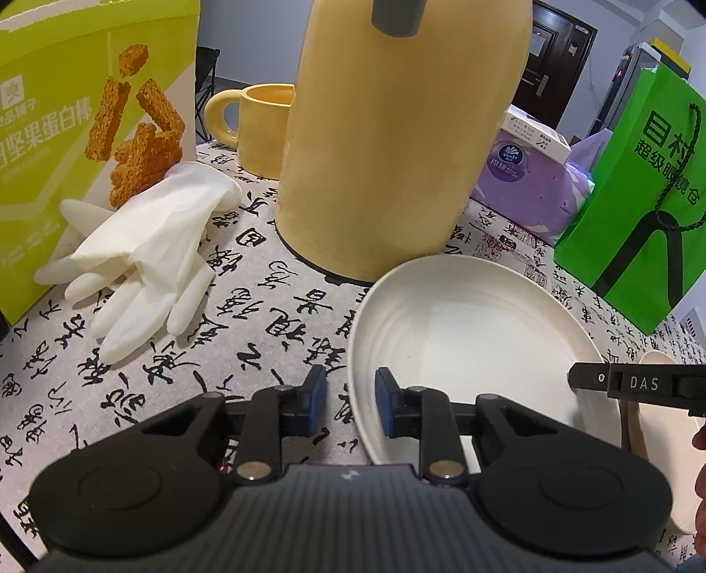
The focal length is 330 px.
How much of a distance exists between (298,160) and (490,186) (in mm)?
246

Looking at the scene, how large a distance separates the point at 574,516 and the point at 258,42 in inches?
137.39

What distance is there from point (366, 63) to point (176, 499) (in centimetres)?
17.0

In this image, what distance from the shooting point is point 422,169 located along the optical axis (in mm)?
165

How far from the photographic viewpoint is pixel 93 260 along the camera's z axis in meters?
0.15

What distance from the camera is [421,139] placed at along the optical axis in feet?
0.50

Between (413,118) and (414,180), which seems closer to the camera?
(413,118)

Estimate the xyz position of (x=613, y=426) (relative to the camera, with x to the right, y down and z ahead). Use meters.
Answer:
(0.161, 0.082, 0.142)

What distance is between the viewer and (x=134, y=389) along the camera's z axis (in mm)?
137

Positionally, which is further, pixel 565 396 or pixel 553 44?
pixel 553 44

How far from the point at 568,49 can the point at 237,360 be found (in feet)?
15.60

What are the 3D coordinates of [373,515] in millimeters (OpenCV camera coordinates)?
(4, 37, 46)

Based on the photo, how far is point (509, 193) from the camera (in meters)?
0.33

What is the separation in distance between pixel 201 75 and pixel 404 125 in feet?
6.77

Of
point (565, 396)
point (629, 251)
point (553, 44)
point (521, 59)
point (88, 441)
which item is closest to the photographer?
point (88, 441)

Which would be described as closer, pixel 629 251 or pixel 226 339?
pixel 226 339

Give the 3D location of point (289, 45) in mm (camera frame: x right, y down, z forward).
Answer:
(-545, -2198, 2278)

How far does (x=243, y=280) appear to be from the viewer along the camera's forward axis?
20.3cm

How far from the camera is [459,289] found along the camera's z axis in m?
0.22

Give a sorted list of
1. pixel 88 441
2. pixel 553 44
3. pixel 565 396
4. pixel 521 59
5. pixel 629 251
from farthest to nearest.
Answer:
pixel 553 44 > pixel 629 251 > pixel 565 396 > pixel 521 59 > pixel 88 441

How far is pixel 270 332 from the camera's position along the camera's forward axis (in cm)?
18.0

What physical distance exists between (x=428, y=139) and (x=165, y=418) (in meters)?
0.16

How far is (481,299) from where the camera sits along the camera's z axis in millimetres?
219
